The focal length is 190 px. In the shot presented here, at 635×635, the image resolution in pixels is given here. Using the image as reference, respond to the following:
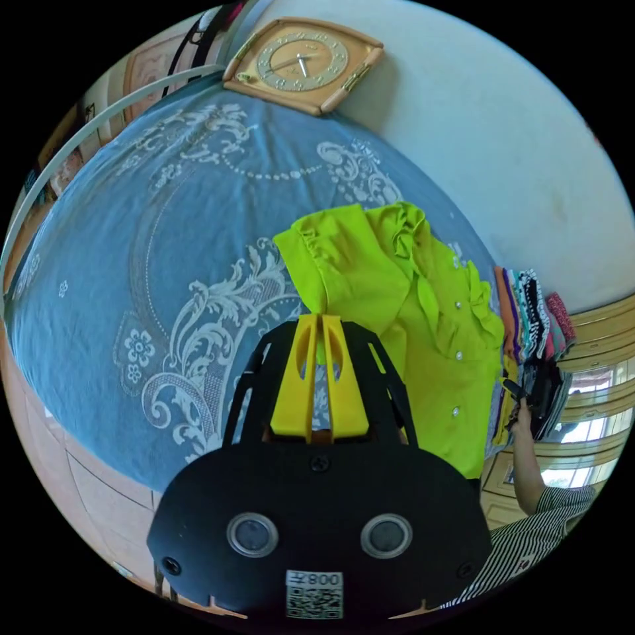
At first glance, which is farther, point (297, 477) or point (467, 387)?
point (467, 387)

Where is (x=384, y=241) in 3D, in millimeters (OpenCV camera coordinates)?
(142, -183, 374)

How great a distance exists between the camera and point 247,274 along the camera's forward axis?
10.35 inches

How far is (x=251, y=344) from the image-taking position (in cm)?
24.9

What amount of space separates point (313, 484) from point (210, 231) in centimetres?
33.3

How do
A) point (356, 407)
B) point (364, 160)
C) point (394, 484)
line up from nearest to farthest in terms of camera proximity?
point (394, 484) < point (356, 407) < point (364, 160)

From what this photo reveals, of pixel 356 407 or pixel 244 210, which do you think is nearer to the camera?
pixel 356 407

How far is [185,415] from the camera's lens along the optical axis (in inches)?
7.60

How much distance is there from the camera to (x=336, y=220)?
12.55 inches

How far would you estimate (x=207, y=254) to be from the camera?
0.789 ft

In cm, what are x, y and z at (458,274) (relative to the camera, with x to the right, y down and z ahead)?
(48.0, -17.4, 52.6)

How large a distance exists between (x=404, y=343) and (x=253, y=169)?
1.547 ft

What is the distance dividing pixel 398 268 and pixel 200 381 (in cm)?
40.6

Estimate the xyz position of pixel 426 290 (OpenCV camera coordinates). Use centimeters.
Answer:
(26.0, -8.3, 41.0)

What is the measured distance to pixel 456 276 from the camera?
1.706ft

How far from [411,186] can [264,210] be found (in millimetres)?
593

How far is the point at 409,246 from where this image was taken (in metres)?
0.374

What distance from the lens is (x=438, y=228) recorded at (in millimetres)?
547

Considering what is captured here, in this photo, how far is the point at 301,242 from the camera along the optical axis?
0.284m

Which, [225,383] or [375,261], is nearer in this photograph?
[225,383]

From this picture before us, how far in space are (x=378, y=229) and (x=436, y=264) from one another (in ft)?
0.802

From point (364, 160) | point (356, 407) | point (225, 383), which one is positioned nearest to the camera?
point (356, 407)

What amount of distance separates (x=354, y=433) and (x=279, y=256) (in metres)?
0.285
